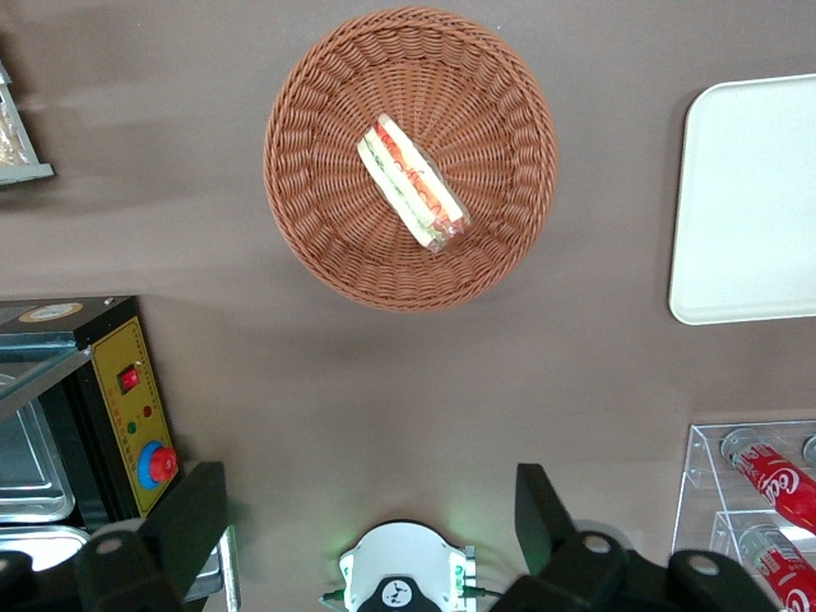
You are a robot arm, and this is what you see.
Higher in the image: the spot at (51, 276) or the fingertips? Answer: The spot at (51, 276)
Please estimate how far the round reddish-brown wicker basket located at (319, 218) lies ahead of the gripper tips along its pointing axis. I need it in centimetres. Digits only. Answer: 40.8
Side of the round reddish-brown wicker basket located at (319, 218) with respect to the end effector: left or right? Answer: left
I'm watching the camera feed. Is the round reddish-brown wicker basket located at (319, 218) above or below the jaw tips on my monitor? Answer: Above
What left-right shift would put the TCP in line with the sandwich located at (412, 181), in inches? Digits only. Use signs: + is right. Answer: 0.6
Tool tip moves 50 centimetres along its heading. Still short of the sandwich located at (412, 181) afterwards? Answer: No
